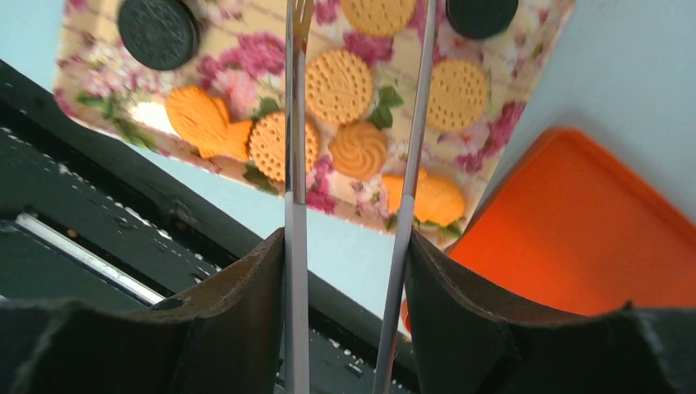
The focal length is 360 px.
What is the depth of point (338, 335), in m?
0.30
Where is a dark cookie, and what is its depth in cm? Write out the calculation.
Location: (157, 26)
Edge pixels: (121, 35), (198, 35)
Size in the image = 198 − 121 = 77 px
Actual size ≈ 4.6 cm
Depth = focal length × actual size / size in the image = 360 × 4.6 / 77 = 21.5 cm
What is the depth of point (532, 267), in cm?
29.1
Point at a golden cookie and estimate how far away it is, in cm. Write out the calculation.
Location: (339, 85)
Edge pixels: (339, 50), (339, 123)
Size in the image = 123 − 50 = 73 px
Actual size ≈ 4.7 cm
Depth = focal length × actual size / size in the image = 360 × 4.7 / 73 = 23.2 cm
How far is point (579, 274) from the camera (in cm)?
29.6
